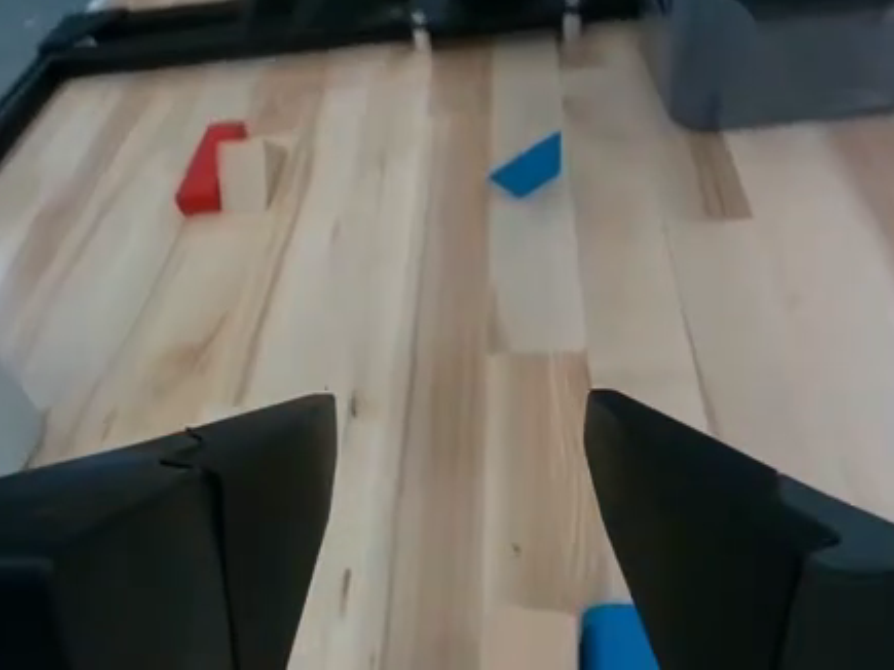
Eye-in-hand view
If the camera swivels sideways, in which direction, right or left, is the tan block at [251, 157] lost before it is ever centred?
Answer:
right
From which side should air be blown at the tan block at [251, 157] to move it away from the photo's middle, left or right?
Answer:
right
